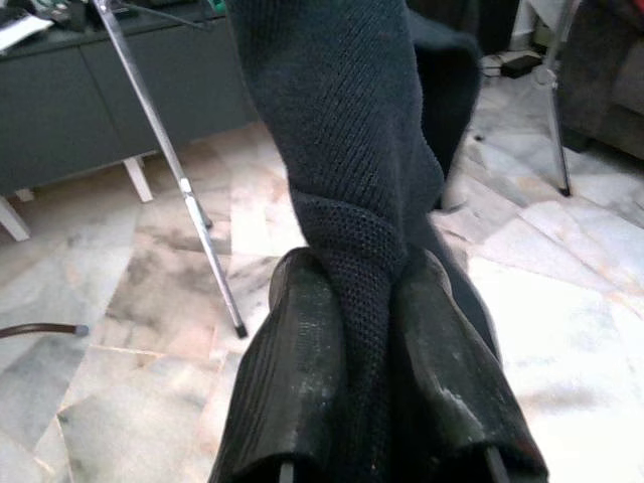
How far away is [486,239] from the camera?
1.132 m

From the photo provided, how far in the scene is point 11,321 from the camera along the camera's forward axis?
1.016 m

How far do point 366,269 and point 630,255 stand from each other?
4.176ft

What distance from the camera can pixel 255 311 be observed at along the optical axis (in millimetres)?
998

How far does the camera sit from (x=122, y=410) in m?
0.834

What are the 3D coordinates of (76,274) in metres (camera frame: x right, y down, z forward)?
(-0.695, 0.096, 1.128)

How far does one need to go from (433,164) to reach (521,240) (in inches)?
44.69

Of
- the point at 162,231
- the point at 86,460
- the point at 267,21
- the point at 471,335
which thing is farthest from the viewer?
the point at 162,231

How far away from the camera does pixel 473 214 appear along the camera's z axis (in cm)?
120.8

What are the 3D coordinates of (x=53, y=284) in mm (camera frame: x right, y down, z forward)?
(-744, 122, 1105)

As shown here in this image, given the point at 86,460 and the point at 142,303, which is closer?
the point at 86,460

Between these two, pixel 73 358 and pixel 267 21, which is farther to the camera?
pixel 73 358

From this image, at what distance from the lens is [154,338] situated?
955 millimetres

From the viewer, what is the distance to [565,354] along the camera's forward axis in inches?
34.33

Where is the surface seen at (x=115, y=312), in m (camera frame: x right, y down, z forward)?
(-0.529, 0.183, 1.017)

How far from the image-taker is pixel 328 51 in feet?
0.245

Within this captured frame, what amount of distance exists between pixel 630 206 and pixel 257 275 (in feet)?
3.645

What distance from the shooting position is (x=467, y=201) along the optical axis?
1.256m

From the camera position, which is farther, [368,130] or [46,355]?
[46,355]

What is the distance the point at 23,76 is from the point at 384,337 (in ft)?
3.926

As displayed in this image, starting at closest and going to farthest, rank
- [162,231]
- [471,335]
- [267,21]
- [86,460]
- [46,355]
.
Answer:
[471,335]
[267,21]
[86,460]
[46,355]
[162,231]

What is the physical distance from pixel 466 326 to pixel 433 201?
0.188 ft

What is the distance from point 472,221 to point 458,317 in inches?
47.25
